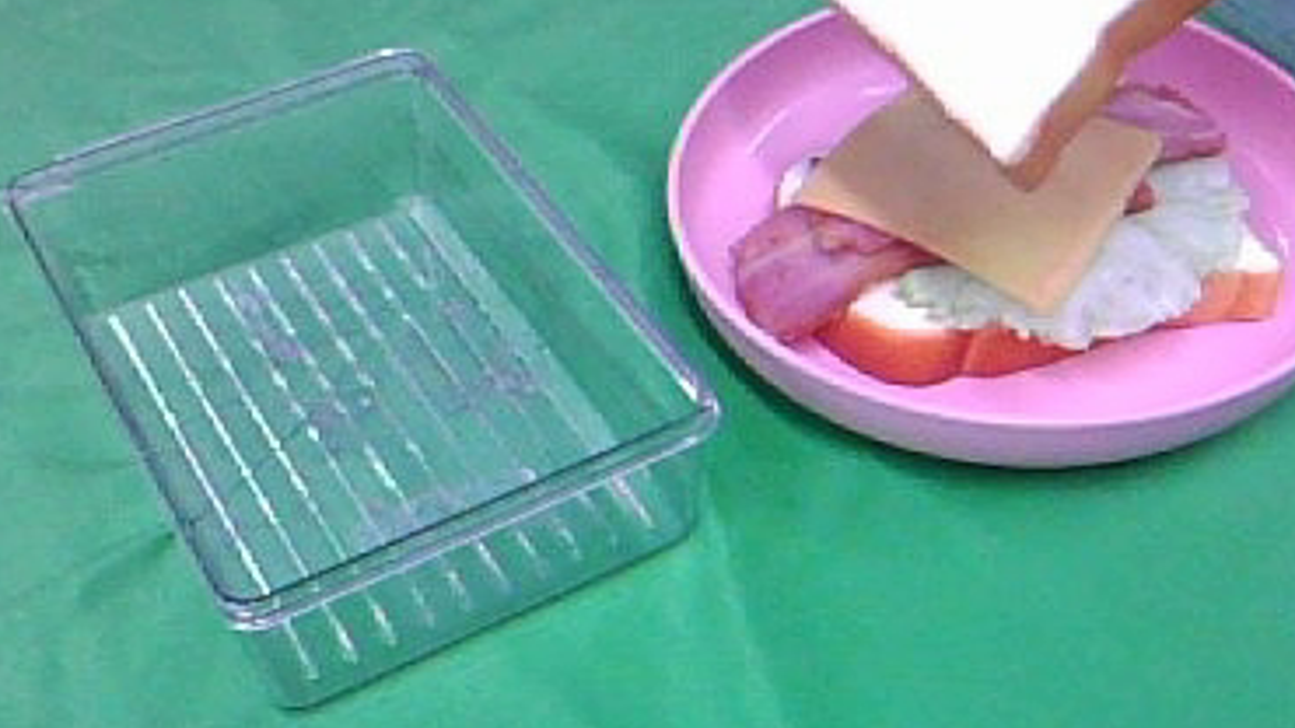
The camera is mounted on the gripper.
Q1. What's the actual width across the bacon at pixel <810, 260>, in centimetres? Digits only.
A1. 4.4

